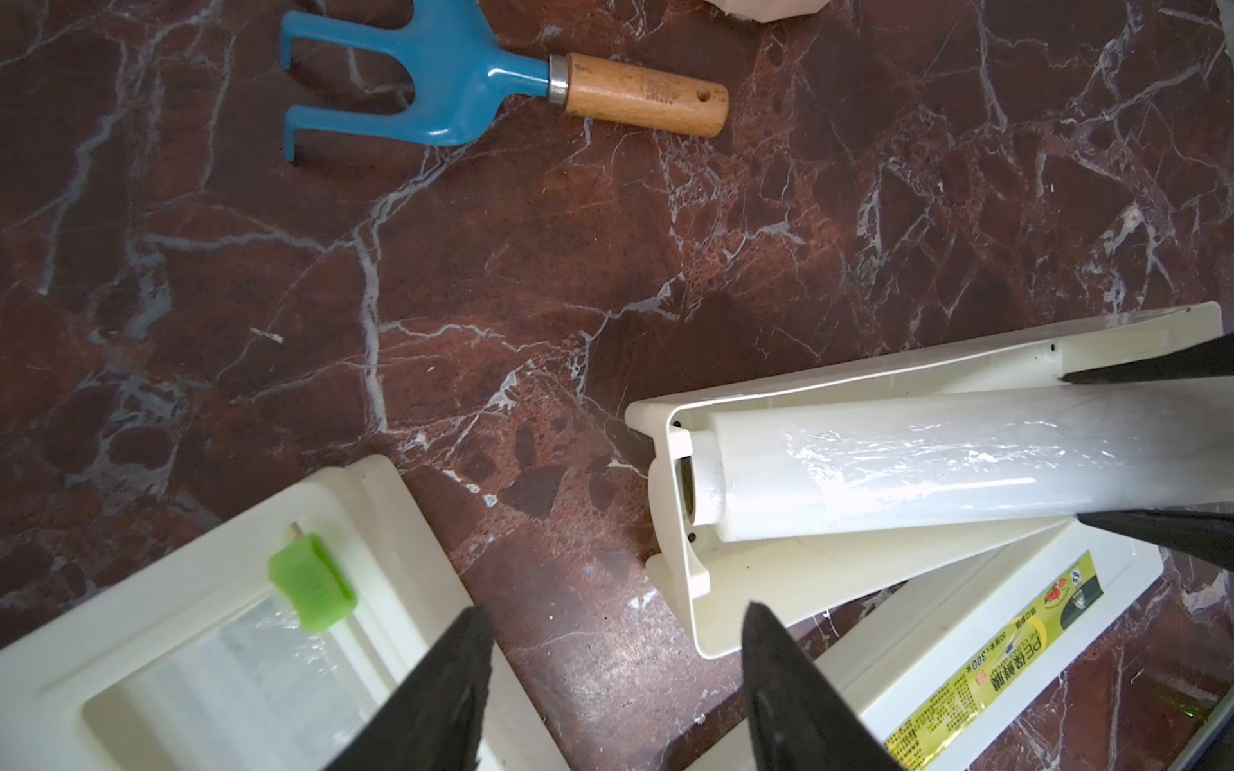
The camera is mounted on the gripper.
**What is the maximum extent of the wooden handle? No need to be exact. Answer in a sentence.**
The length of the wooden handle is about 3 in.

**In terms of distance to the camera, which is greater: the plastic wrap roll or the yellow-green label? Answer in a sentence.**
Of the two, the plastic wrap roll and the yellow-green label, the farther is the yellow-green label.

**Compute the depth of the wooden handle in camera coordinates. No need to be exact. Answer in a sentence.**
In this image, the depth of the wooden handle is roughly 8 in.

